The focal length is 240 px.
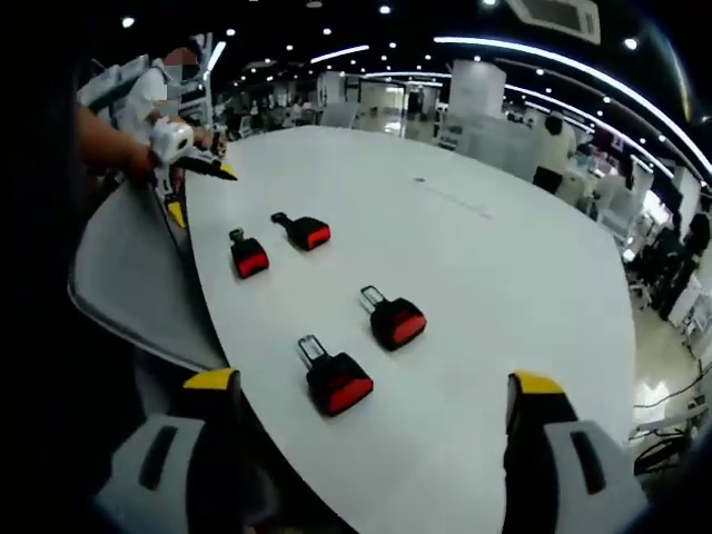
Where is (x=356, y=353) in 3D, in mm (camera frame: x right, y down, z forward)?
(-7, 86, 243)

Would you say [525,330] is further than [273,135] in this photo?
No

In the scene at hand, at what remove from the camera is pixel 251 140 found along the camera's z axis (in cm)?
127.4

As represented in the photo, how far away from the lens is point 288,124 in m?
4.16

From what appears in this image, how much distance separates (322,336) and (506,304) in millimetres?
261

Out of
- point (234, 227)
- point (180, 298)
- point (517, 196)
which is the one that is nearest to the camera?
point (180, 298)

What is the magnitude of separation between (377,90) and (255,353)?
577.0cm

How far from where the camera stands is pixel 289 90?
389.0 centimetres

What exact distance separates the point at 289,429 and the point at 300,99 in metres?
5.71

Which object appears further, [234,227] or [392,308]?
[234,227]

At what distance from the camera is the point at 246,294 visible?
298 millimetres

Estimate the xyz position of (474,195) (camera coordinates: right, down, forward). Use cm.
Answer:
(31.9, -22.4, 59.8)

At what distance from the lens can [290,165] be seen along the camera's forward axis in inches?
29.30

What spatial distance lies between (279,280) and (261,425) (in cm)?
19.8

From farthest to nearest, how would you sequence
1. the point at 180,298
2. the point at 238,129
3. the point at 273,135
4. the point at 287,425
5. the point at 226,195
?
the point at 238,129, the point at 273,135, the point at 226,195, the point at 180,298, the point at 287,425

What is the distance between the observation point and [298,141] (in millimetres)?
1097

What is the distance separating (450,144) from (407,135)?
91.57 inches

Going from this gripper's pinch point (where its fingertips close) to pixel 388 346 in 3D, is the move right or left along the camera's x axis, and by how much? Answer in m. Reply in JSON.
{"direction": "right", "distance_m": 0.024}

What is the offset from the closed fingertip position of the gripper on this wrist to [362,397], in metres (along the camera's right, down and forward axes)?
(-0.005, 0.054, 0.073)

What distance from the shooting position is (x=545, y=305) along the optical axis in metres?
0.30

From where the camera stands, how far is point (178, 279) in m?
0.28

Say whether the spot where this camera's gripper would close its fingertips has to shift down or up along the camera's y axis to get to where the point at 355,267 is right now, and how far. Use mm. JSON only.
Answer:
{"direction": "up", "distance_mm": 70}

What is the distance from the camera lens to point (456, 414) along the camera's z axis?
19.0cm

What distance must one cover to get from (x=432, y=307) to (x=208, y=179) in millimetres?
871

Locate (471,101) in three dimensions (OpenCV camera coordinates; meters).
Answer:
(1.947, -3.092, 3.090)

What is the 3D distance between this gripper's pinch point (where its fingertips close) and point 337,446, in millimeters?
105

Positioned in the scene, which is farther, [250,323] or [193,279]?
[193,279]
